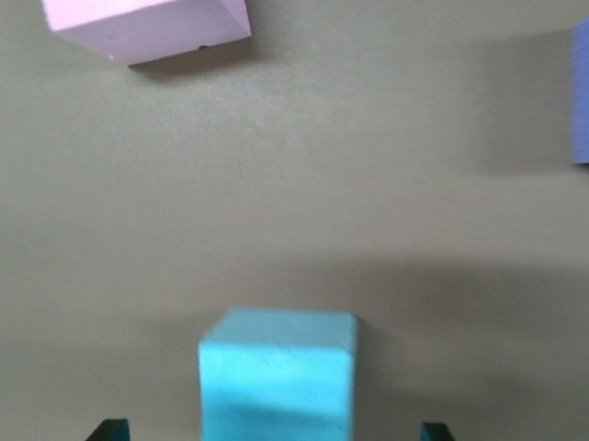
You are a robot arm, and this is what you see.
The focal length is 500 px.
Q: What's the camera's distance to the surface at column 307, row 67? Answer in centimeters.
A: 24.2
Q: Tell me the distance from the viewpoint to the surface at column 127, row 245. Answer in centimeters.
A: 26.2
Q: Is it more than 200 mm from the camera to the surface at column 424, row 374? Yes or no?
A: yes
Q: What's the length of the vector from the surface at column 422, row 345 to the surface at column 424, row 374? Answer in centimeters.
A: 1.5
